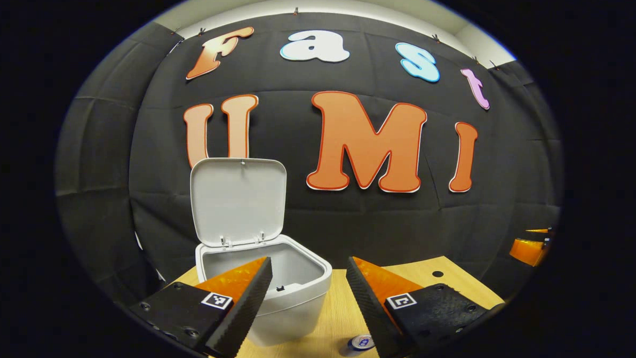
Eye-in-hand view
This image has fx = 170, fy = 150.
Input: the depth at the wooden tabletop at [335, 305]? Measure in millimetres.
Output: 405
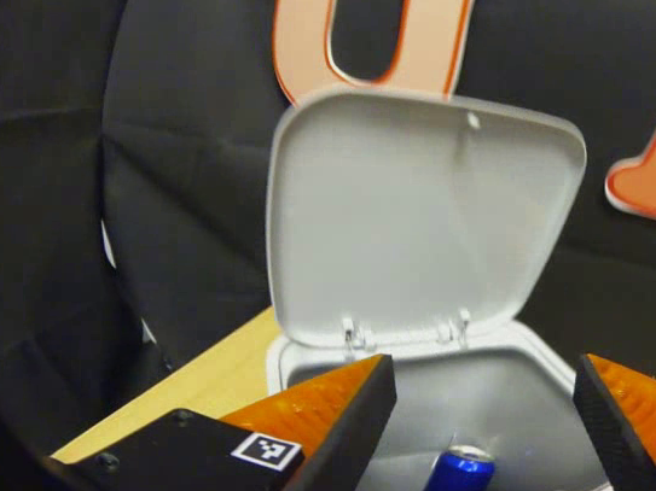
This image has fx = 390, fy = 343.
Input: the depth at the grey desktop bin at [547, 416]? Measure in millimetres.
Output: 287
